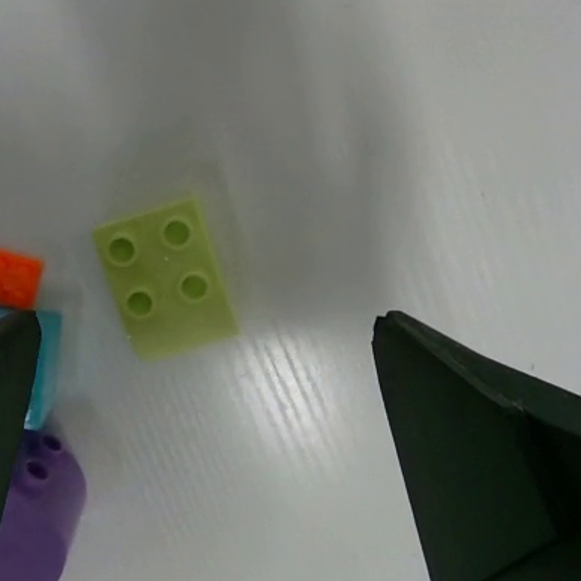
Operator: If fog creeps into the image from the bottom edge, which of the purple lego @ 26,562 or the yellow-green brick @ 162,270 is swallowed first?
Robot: the purple lego
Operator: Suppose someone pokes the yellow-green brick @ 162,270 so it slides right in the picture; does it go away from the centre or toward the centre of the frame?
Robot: toward the centre
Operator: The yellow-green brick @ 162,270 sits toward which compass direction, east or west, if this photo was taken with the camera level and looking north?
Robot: west
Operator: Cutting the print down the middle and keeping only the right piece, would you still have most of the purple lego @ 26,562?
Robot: no
